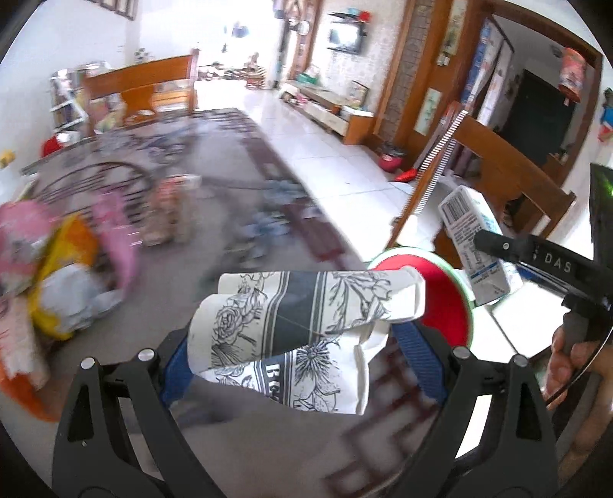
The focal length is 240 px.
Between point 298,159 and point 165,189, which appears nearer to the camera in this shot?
point 165,189

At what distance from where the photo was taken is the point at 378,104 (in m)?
2.225

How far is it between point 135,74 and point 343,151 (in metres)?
2.134

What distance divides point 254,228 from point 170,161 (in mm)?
246

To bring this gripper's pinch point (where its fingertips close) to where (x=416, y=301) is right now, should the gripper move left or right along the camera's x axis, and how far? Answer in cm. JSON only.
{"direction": "right", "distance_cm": 4.6}

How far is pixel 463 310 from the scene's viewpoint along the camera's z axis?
0.361m

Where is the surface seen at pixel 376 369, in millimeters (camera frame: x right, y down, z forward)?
(66, 118, 187)

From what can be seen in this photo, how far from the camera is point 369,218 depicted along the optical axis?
1592 mm

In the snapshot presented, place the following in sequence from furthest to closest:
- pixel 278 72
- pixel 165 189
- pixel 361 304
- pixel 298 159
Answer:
pixel 278 72 > pixel 298 159 > pixel 165 189 > pixel 361 304

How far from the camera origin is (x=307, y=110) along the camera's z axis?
2.881 meters

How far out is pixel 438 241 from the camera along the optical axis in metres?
0.599

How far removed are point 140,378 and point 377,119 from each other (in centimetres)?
278.7

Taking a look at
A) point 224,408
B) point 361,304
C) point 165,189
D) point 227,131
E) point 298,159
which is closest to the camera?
point 361,304

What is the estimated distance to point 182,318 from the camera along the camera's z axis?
7.65 inches

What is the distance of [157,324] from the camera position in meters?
0.183

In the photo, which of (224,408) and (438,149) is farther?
(438,149)

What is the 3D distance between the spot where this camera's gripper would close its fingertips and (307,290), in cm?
4.2

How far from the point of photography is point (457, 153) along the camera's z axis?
7.197 ft

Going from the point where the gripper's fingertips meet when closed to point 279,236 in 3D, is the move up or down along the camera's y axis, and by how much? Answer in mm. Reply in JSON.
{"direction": "up", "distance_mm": 40}

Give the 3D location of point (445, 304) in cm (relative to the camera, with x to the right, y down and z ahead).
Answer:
(28.6, 12.9, 40.5)

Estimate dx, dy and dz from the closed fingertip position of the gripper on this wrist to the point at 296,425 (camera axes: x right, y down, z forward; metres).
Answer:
(-0.006, 0.113, 0.015)

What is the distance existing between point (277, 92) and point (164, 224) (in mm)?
4781

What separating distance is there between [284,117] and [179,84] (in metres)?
2.556

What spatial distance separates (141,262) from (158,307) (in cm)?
6.6

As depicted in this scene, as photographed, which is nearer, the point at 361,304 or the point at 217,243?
the point at 361,304

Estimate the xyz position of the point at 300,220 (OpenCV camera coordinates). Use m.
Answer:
(-0.005, -0.027, 0.315)

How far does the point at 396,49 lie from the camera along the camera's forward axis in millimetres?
1693
